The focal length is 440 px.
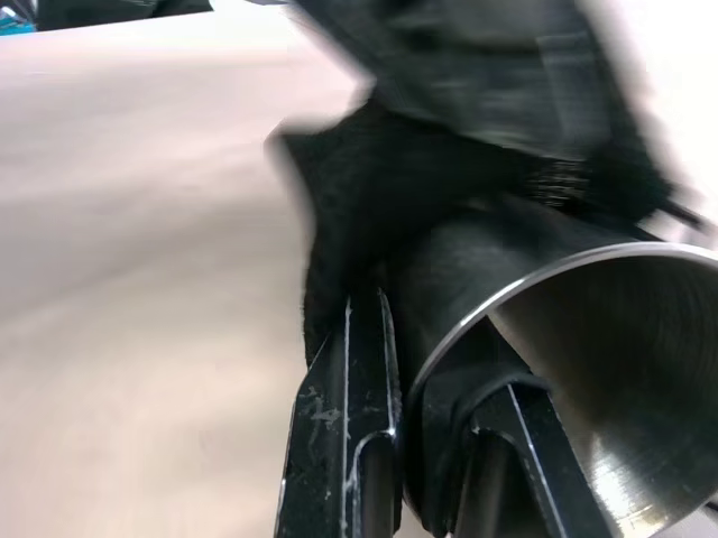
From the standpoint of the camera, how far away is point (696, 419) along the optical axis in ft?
0.271

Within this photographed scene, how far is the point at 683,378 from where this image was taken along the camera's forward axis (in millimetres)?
84

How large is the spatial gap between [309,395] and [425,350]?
0.057 feet

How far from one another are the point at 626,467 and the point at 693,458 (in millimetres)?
12

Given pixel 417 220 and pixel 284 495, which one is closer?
pixel 284 495

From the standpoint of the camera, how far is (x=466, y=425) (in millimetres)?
56

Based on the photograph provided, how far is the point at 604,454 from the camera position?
93 mm

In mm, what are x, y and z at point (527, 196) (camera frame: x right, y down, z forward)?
(32, -13, 81)

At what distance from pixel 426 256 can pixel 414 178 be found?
0.014 meters

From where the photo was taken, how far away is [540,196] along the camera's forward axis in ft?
0.267

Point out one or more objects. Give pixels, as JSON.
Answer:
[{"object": "black drawstring pouch", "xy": [393, 189]}]

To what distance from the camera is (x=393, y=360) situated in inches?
2.46

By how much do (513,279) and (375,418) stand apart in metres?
0.027

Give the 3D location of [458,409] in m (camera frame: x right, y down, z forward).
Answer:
(0.014, 0.019, 0.057)

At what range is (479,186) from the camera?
79 mm

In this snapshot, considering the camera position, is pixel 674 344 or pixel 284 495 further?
pixel 674 344

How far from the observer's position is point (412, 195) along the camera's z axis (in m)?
0.079
